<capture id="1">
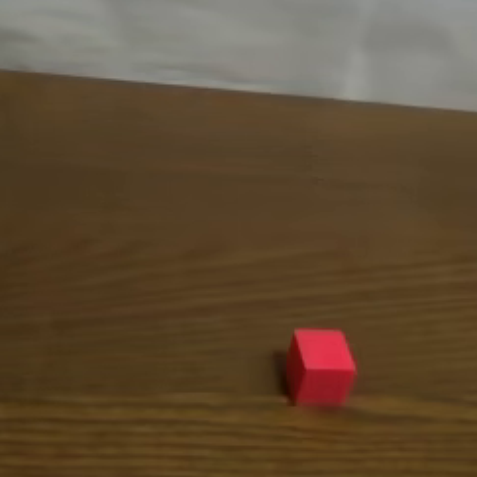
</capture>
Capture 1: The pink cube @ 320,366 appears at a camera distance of 0.310 m.
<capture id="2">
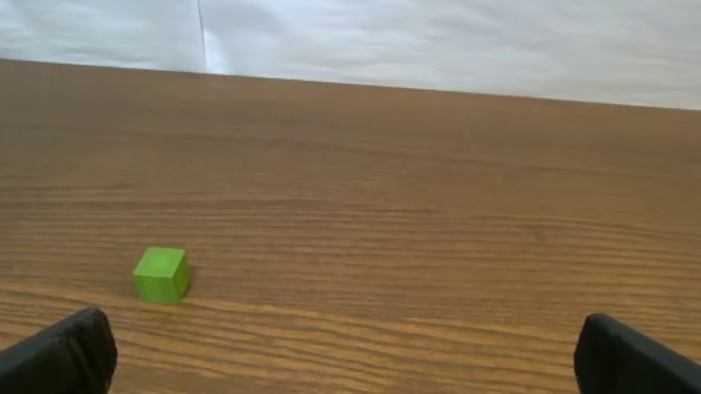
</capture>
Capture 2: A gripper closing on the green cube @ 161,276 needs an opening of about 0.037 m.
